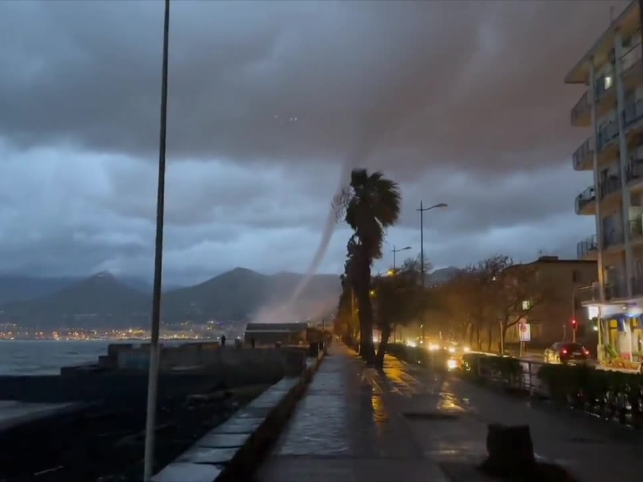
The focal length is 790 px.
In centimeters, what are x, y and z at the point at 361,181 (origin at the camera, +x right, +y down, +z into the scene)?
(230, -345, 4568)

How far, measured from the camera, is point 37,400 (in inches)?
2376

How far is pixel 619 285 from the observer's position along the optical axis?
50794 mm

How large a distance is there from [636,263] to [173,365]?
36411 millimetres

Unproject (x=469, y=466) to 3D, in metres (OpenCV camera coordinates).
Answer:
(2.03, 3.10, 10.87)

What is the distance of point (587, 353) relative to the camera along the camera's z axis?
4768 cm

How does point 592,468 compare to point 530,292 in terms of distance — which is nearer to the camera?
point 592,468

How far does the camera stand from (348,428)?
15.4 meters

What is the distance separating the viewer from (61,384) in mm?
60499

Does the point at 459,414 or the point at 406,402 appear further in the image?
the point at 406,402

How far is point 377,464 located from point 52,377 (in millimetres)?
55378

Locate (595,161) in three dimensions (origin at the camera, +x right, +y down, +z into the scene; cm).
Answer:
(1859, -542, 5343)

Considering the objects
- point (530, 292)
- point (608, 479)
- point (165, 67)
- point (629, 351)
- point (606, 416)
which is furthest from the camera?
point (530, 292)

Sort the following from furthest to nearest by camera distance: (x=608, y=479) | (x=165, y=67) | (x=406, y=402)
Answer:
(x=406, y=402)
(x=165, y=67)
(x=608, y=479)

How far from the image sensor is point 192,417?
102ft

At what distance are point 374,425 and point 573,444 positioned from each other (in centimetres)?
425

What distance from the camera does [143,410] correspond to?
1648 inches

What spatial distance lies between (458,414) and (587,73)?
4349 cm

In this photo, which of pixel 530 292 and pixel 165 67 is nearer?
pixel 165 67

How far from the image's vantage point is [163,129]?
12023mm

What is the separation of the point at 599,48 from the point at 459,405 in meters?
38.5

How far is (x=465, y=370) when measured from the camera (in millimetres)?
31572

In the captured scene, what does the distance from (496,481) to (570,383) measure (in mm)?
9121
